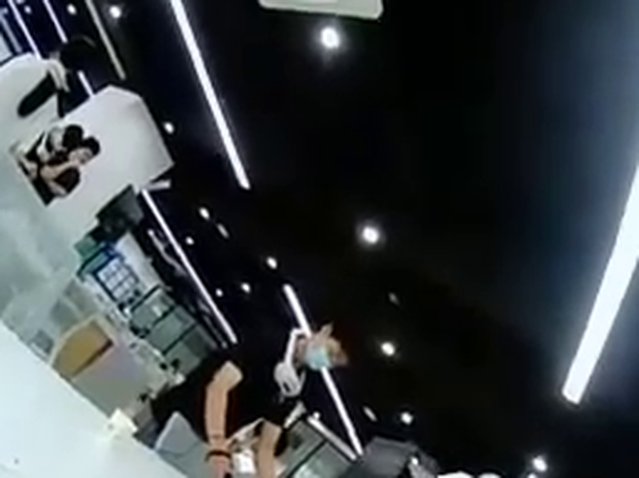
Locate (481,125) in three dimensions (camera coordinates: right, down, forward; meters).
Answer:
(0.817, -0.630, 2.645)

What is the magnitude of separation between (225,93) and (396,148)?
5.901ft

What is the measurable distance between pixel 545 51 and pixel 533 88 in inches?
8.70

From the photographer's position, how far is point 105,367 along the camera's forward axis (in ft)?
14.325

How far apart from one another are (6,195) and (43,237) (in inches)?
6.76

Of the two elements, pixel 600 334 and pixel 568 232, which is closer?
pixel 600 334

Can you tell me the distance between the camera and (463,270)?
11.259ft

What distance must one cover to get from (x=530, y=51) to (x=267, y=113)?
2330 mm

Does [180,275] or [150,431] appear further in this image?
[180,275]

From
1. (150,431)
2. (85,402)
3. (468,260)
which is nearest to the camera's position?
(85,402)

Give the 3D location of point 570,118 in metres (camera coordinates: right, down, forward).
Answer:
(1.109, -0.620, 2.192)

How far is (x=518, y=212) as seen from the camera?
2.780 meters

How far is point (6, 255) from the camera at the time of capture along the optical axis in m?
1.106

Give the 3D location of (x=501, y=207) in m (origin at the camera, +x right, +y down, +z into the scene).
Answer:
(1.014, -0.209, 2.870)

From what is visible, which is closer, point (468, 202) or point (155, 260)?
point (468, 202)

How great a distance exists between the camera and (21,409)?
29.28 inches

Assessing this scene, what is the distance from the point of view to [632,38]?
1724 millimetres

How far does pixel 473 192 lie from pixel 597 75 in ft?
3.787

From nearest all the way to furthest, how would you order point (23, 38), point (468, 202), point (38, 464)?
point (38, 464) < point (468, 202) < point (23, 38)

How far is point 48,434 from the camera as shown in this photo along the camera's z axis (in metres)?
0.776

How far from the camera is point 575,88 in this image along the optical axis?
2.086m

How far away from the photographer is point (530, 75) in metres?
2.235

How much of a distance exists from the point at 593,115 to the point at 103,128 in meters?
4.879
